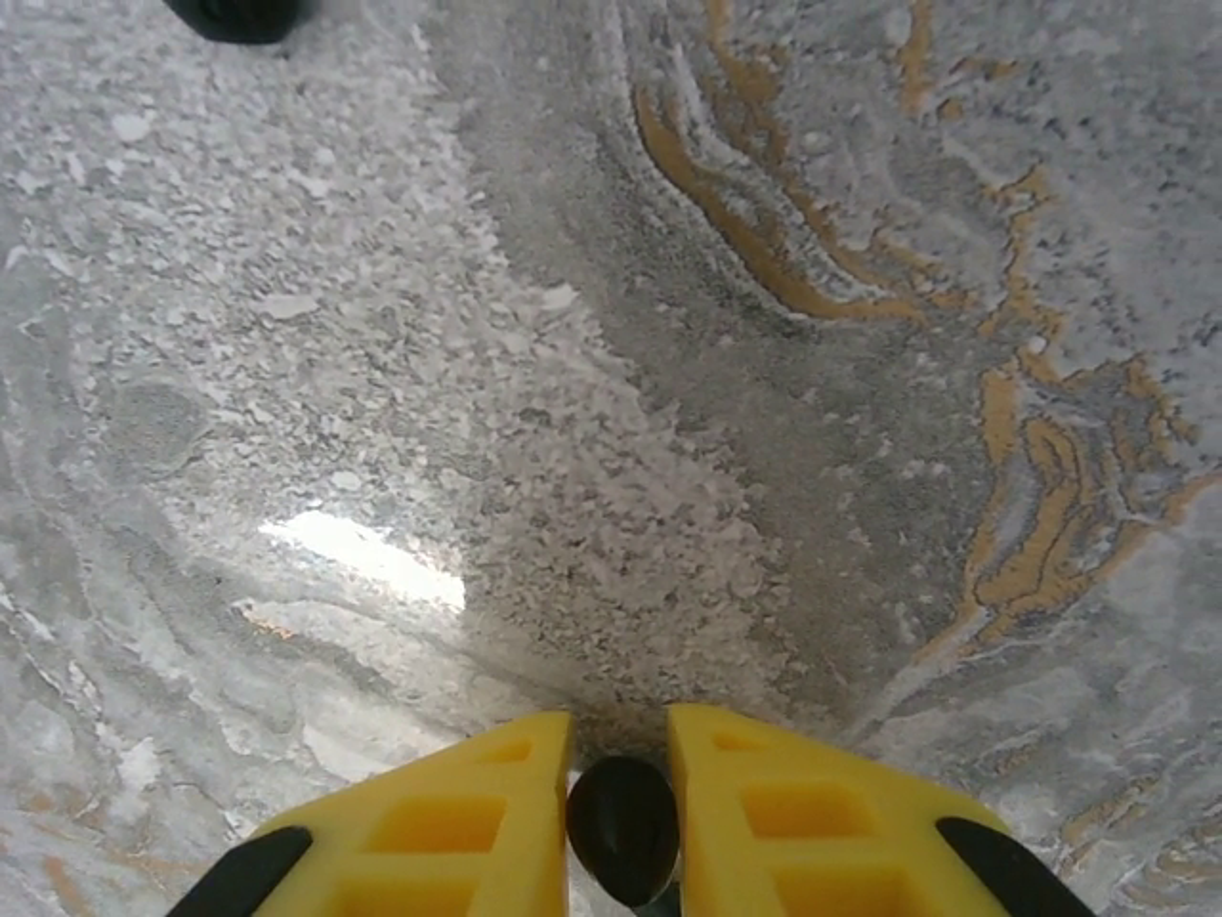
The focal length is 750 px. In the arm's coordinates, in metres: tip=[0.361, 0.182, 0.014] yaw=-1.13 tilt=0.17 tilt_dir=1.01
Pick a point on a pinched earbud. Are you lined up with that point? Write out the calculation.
Pinched earbud: at (621, 826)
Going straight down, the gripper lands at: (621, 741)
Error right in the picture ≈ 0.001 m
Error up in the picture ≈ -0.006 m
Picture right, in the arm's axes = (cos(yaw), sin(yaw)) = (cos(-1.13), sin(-1.13)) = (0.427, -0.904)
Picture up, in the arm's axes = (-sin(yaw), cos(yaw)) = (0.904, 0.427)
Move = error right × picture right + error up × picture up = 0.001 × (0.427, -0.904) + (-0.006) × (0.904, 0.427) = (-0.005, -0.003) m
Goal = tip + move = (0.361, 0.182) + (-0.005, -0.003) = (0.356, 0.179) m
Distance to move = √((-0.005)² + (-0.003)²) = 0.006 m
Lined up (within 0.02 m)? 0.006 < 0.02, so yes
